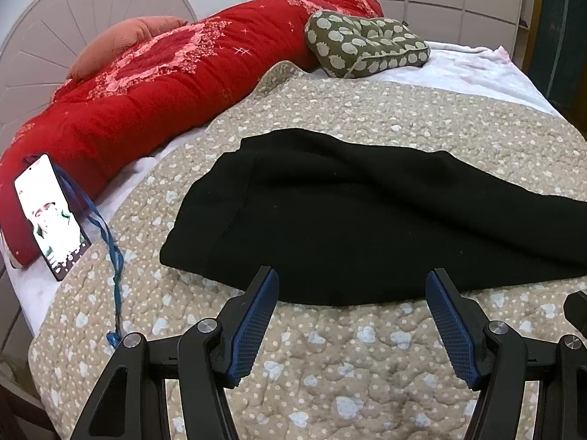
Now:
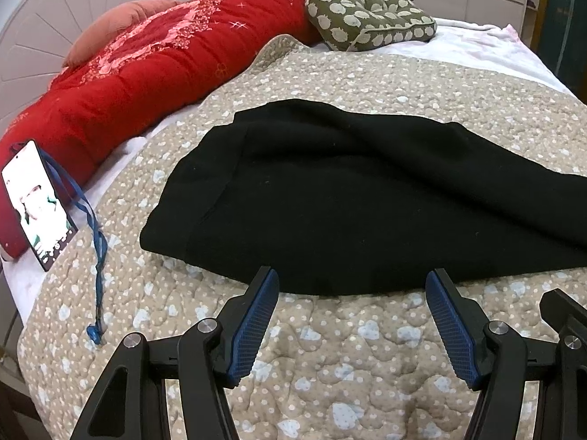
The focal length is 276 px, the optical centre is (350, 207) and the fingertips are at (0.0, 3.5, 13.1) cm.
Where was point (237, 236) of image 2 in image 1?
[252, 254]
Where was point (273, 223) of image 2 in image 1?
[283, 244]
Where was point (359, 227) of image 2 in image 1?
[358, 247]
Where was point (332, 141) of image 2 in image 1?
[332, 171]
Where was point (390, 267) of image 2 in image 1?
[385, 281]
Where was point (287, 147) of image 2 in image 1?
[292, 175]
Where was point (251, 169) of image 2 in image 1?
[260, 194]
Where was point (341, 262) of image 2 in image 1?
[343, 277]
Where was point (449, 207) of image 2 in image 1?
[436, 229]
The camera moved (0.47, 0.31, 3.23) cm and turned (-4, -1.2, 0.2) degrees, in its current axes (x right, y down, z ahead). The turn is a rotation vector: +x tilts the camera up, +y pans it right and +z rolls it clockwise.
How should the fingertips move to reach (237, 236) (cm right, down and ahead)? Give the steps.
Match in image 1: (252, 254)
Lens distortion: small
Corrected for the turn = (252, 254) rotated by (4, 1.2, -0.2) degrees = (259, 234)
Parallax in x = 259 − 237 = 22 px
Pixels from centre = 259 − 350 = -91 px
Depth = (focal length × move right − pixels from centre × move ahead) ÷ parallax = (276 × 0.47 − (-91) × 3.23) ÷ 22 = (129.72 − (-293.93)) ÷ 22 = 423.65 ÷ 22 = 19.3 cm
Right of the camera ≈ -8.4 cm
Down from the camera ≈ 2.1 cm
From the fingertips = (right, down, depth) − fingertips = (-8.4, 2.1, 19.3) − (0.0, 3.5, 13.1) = (-8.4, -1.4, 6.2) cm
Between the fingers? no
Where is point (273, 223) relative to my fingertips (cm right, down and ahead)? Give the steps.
Match in image 1: (283, 244)
Lens distortion: small
Corrected for the turn = (283, 244) rotated by (4, 1.2, -0.2) degrees = (290, 225)
Parallax in x = 290 − 273 = 17 px
Pixels from centre = 290 − 350 = -60 px
Depth = (focal length × move right − pixels from centre × move ahead) ÷ parallax = (276 × 0.47 − (-60) × 3.23) ÷ 17 = (129.72 − (-193.8)) ÷ 17 = 323.52 ÷ 17 = 19.0 cm
Right of the camera ≈ -5.5 cm
Down from the camera ≈ 1.2 cm
From the fingertips = (right, down, depth) − fingertips = (-5.5, 1.2, 19.0) − (0.0, 3.5, 13.1) = (-5.5, -2.3, 5.9) cm
Between the fingers? no
